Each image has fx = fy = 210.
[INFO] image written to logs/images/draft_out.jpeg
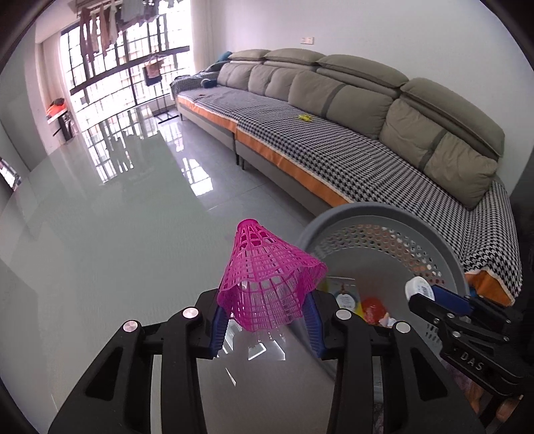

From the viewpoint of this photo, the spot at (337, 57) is 113cm away.
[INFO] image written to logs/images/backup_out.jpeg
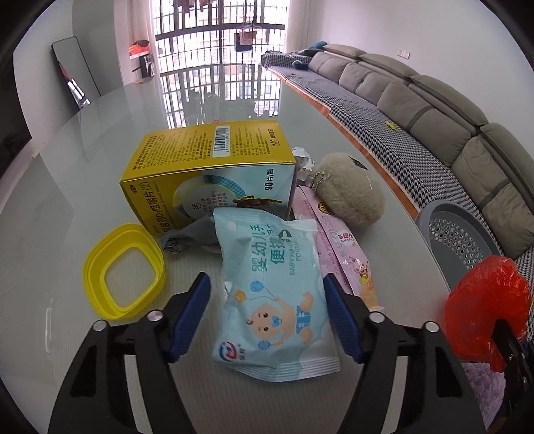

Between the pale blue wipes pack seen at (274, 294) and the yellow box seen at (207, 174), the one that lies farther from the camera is the yellow box.
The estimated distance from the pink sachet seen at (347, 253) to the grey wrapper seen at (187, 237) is 11cm.
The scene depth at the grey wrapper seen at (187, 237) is 13cm.
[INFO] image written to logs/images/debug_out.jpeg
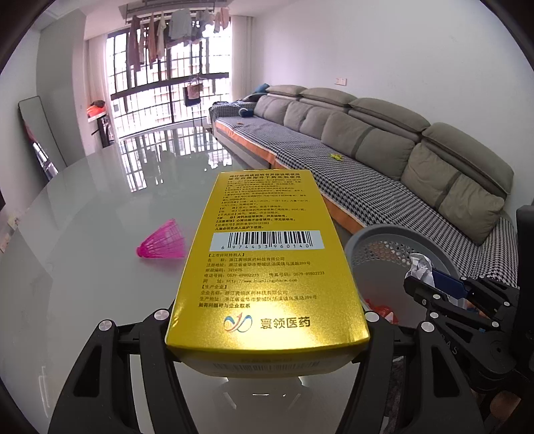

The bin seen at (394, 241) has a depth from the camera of 39cm.
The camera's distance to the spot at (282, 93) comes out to 227cm.
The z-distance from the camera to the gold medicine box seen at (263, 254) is 10cm.
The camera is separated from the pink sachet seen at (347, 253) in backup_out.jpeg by 13cm.
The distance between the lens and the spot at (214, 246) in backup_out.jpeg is 14cm.
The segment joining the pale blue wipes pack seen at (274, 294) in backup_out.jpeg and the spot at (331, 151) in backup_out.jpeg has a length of 22cm.
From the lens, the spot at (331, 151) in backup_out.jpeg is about 25cm away.
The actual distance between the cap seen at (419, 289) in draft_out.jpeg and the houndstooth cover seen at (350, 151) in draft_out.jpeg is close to 92cm.
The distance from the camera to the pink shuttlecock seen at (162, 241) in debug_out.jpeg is 25cm.
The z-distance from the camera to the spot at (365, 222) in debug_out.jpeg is 88cm.
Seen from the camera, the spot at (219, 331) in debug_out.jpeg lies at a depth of 7cm.
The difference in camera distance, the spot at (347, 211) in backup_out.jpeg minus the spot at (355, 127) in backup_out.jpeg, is -81cm.
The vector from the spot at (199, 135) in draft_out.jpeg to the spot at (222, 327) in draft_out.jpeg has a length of 240cm.
